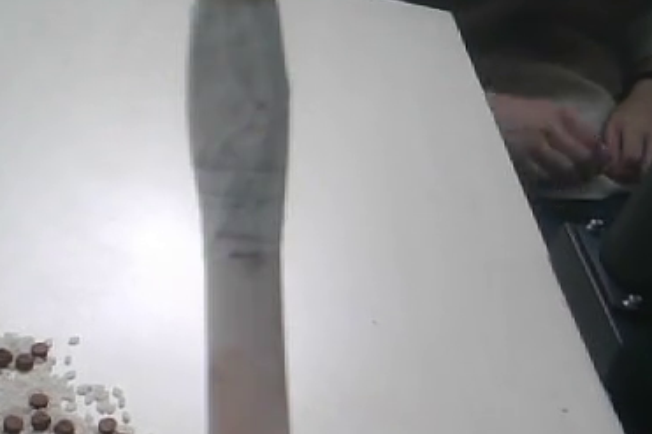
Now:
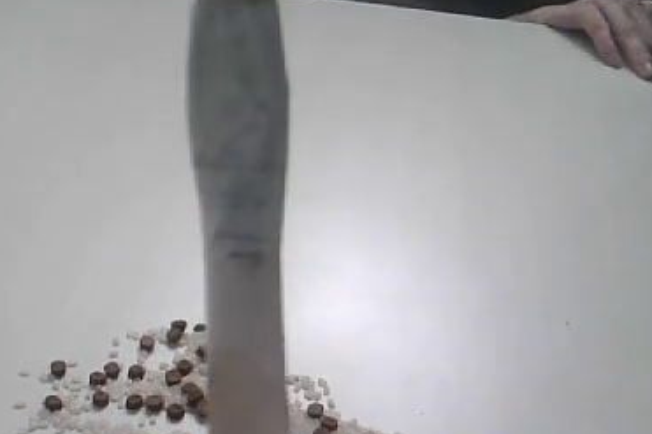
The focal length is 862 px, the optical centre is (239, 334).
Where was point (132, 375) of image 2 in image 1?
out of view
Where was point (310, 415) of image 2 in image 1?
[101, 432]
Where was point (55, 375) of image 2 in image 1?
out of view
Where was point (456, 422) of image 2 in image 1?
out of view
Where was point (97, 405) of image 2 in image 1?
out of view
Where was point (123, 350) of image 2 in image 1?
out of view
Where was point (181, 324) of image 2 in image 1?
out of view
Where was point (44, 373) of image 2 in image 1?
out of view
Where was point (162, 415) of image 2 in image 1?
out of view
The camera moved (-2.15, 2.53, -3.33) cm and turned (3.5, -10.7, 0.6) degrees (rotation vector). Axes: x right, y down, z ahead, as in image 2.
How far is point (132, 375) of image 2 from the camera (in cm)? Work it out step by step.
Same point in image 1: out of view, so can't triangulate
Estimated depth ≈ 39.5 cm
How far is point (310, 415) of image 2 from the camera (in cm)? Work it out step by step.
Same point in image 1: (101, 432)
Lens distortion: small
Corrected for the turn = (101, 432) rotated by (-3.5, 10.7, -0.6) degrees = (264, 485)
Disparity in y = 485 - 415 = 70 px
Pixels from centre = 485 - 334 = 151 px
Depth = (focal length * move down - pixels from centre * move ahead) / disparity = (862 * 2.53 - 151 * (-3.33)) / 70 = (2180.86 - (-502.83)) / 70 = 2683.69 / 70 = 38.3 cm
